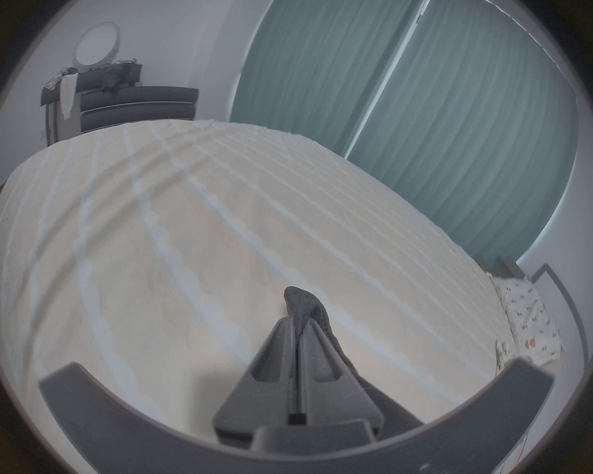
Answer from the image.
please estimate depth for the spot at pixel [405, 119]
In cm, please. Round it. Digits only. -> 86
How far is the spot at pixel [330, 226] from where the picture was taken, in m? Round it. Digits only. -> 0.25
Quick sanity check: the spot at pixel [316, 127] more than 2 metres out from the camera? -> Nope.
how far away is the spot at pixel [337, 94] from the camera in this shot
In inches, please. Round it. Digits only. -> 40
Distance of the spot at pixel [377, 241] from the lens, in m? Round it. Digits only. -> 0.27
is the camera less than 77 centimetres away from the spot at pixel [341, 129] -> Nope.
